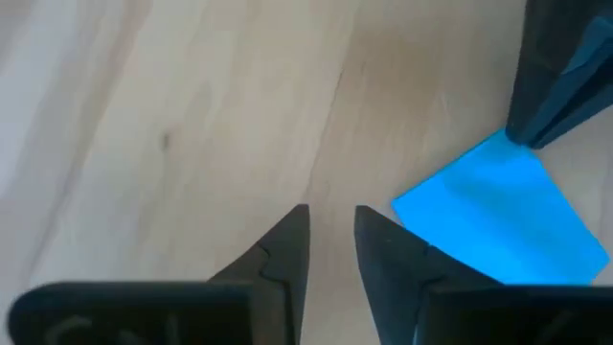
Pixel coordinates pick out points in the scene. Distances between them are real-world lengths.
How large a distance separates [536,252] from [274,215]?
4.76 inches

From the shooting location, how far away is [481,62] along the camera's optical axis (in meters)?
0.154

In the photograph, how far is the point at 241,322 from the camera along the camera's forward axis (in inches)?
1.45

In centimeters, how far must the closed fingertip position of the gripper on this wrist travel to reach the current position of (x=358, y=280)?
3.7

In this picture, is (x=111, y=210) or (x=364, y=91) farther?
(x=364, y=91)

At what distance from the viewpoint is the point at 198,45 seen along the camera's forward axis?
138 mm

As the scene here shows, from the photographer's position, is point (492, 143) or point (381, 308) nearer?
point (381, 308)

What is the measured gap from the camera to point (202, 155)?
0.431 ft

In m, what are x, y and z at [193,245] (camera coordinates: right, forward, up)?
(-0.045, 0.126, -0.030)

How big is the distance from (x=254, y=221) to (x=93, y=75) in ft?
0.304

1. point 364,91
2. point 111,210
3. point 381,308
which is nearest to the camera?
point 381,308

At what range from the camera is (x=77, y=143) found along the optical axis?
126 millimetres

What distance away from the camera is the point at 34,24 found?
0.131 meters

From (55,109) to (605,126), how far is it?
25.8cm

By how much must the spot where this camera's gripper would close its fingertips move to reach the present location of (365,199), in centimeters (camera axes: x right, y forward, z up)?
(1.6, 2.7, 0.6)

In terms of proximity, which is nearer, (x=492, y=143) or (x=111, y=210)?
(x=111, y=210)

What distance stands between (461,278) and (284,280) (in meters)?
0.035

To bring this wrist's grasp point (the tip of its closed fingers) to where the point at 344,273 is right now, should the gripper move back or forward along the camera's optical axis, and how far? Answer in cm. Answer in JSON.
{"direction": "forward", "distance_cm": 2.2}

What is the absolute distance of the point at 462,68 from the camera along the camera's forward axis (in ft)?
0.499

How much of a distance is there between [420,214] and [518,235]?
48 millimetres

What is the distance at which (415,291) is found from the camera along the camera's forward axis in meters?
0.062

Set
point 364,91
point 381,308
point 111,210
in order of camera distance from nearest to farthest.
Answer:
point 381,308 < point 111,210 < point 364,91

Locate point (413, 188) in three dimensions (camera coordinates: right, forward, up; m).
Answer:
(0.048, 0.139, -0.008)

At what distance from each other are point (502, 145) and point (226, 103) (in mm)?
130

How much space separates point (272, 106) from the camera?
0.138m

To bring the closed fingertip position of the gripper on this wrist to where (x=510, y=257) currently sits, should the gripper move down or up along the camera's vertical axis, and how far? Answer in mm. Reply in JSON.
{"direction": "down", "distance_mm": 20}

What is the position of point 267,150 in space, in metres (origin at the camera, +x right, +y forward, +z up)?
(-0.017, 0.135, 0.009)
